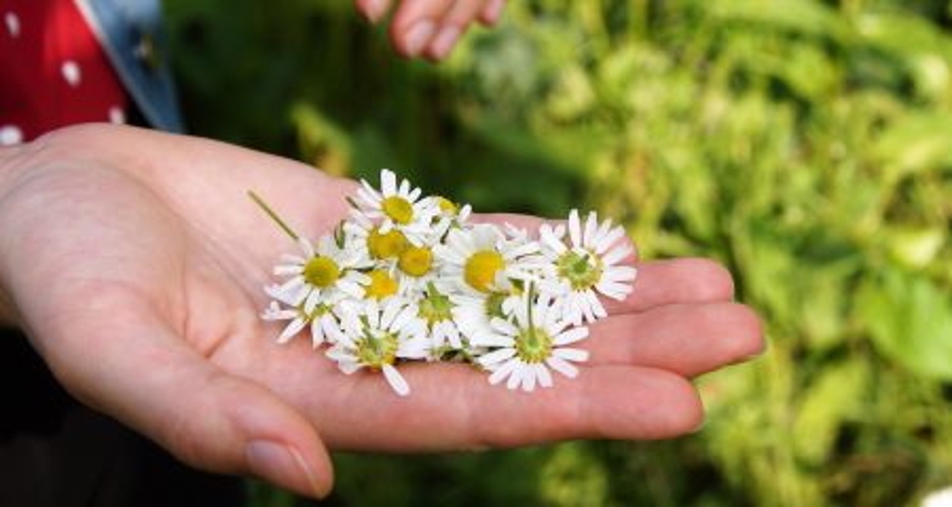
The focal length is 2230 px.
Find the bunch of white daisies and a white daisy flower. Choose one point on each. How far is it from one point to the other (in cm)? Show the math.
Bunch of white daisies: pixel (447, 288), depth ≈ 44.7 cm
White daisy flower: pixel (587, 265), depth ≈ 45.0 cm
Gap across the image ≈ 2.9 cm
Depth gap = 45.0 - 44.7 = 0.3 cm
Total distance = sqrt(gap across the image^2 + depth gap^2) = sqrt(2.9^2 + 0.3^2) = 2.9 cm
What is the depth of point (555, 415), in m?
0.385
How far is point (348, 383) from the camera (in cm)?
40.7
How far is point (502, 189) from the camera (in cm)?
64.7
